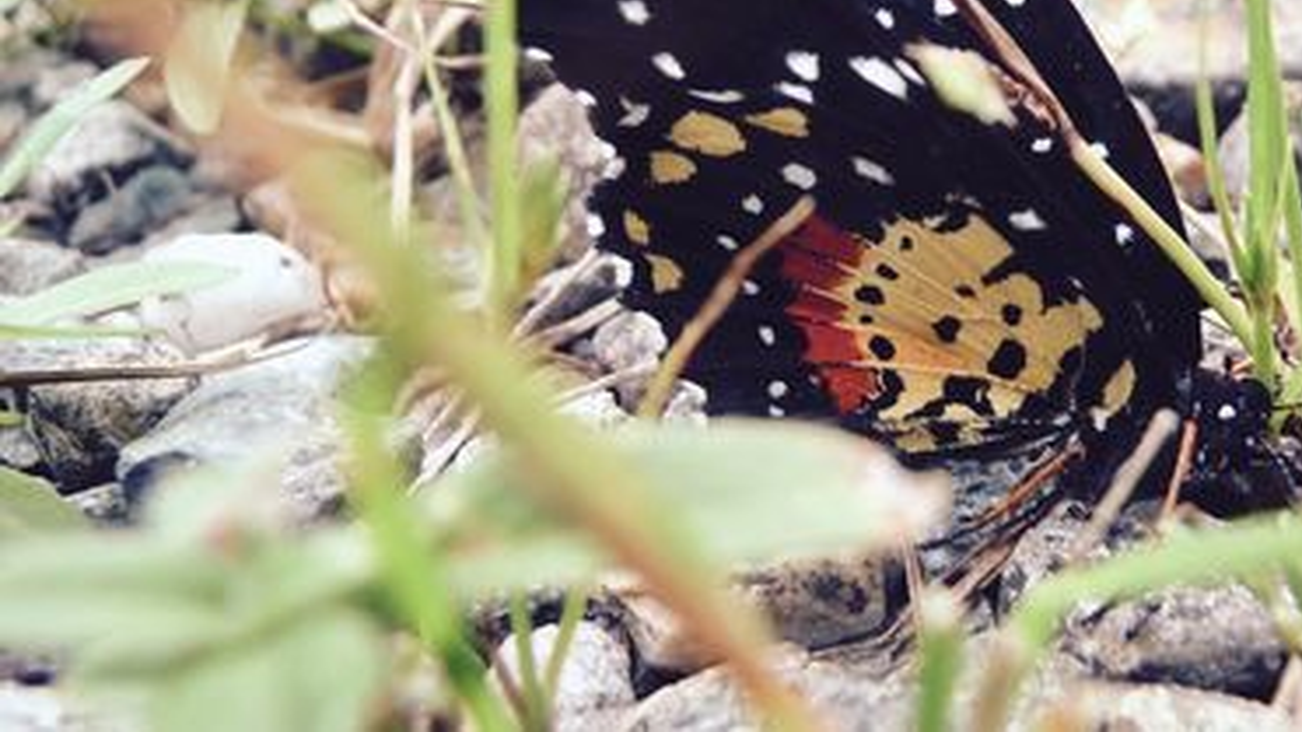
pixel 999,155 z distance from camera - 18 centimetres
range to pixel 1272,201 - 17 centimetres
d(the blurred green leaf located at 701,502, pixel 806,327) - 8 centimetres
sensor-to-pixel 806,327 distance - 19 centimetres
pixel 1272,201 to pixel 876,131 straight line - 3 centimetres
